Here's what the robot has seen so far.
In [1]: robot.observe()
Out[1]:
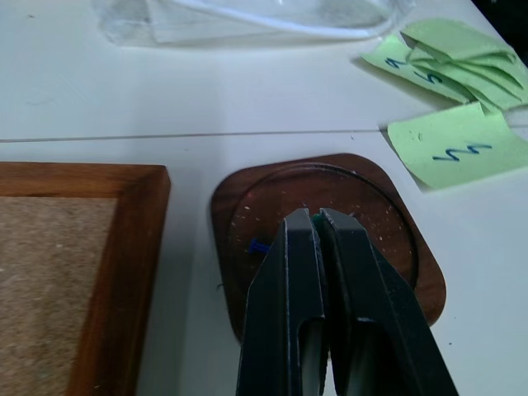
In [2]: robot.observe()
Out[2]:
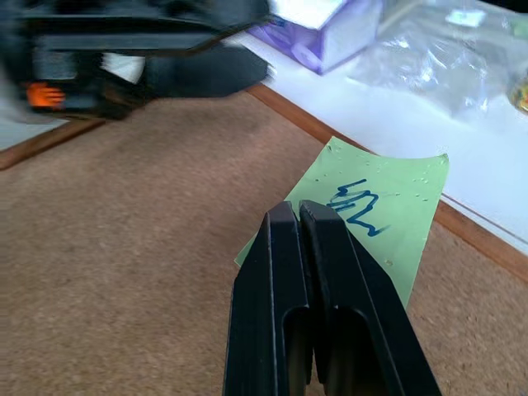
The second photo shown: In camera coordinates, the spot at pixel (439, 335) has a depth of 18cm.
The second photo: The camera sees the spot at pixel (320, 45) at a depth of 32cm.
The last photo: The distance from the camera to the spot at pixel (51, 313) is 17cm.
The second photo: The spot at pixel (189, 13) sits 11cm from the camera.
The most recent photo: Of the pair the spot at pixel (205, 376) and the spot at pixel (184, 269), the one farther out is the spot at pixel (184, 269).
